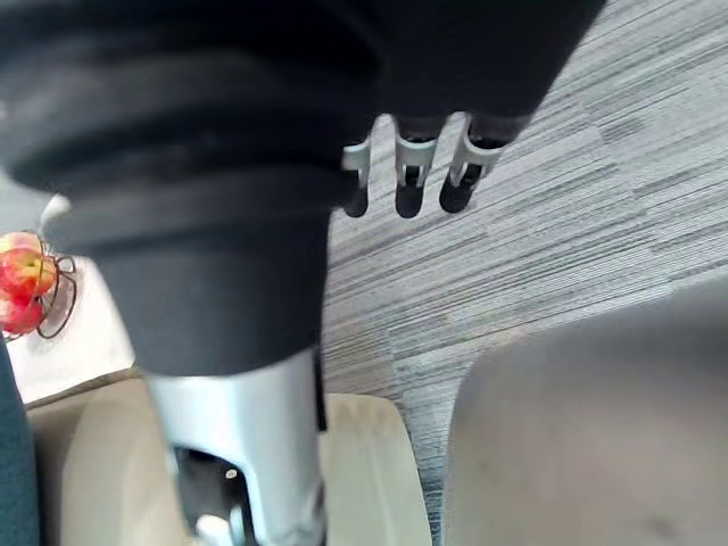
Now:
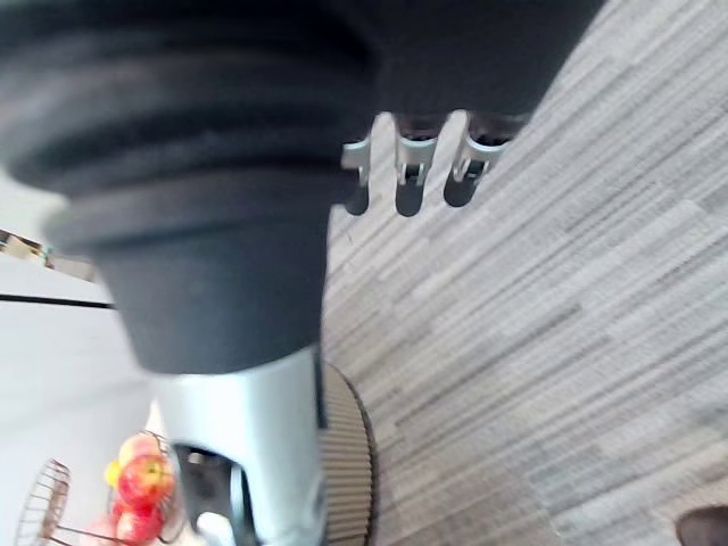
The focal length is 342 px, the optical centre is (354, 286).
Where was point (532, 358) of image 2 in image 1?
[415, 256]
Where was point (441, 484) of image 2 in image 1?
hidden
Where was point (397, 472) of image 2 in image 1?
hidden
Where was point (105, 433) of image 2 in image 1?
out of view
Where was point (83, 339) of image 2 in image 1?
out of view
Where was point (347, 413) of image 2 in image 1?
hidden
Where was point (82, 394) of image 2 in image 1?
out of view
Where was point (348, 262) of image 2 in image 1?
hidden
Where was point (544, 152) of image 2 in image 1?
hidden
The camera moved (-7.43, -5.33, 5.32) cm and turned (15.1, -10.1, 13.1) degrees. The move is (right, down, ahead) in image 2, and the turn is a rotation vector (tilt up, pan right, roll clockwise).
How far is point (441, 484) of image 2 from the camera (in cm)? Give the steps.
In image 1: hidden, so can't triangulate
Depth by eye ≈ 65.0 cm
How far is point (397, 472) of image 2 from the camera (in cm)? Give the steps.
In image 1: hidden, so can't triangulate
Depth by eye ≈ 71.9 cm
